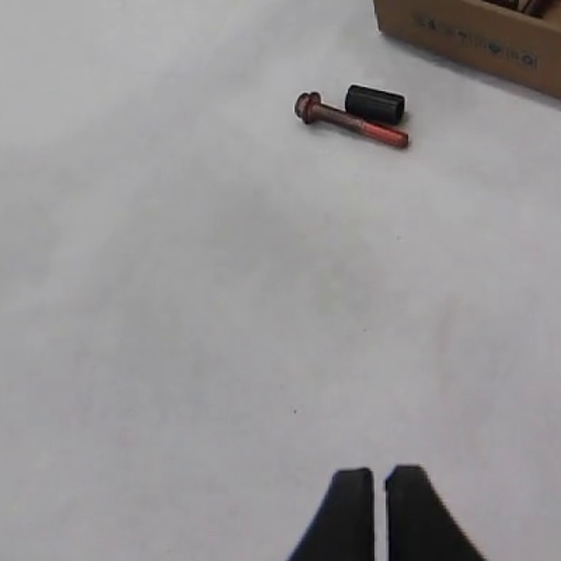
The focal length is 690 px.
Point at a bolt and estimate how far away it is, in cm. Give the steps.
Location: (352, 122)
Opposite edges: (294, 104), (406, 133)
Span in the image = sqrt((406 - 294)**2 + (133 - 104)**2) = 116 px
Physical span ~ 7.4 cm
Depth = focal length * physical span / span in the image = 690 * 7.4 / 116 = 44.0 cm
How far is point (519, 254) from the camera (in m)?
0.382
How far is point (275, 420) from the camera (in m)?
0.365
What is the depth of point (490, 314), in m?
0.370
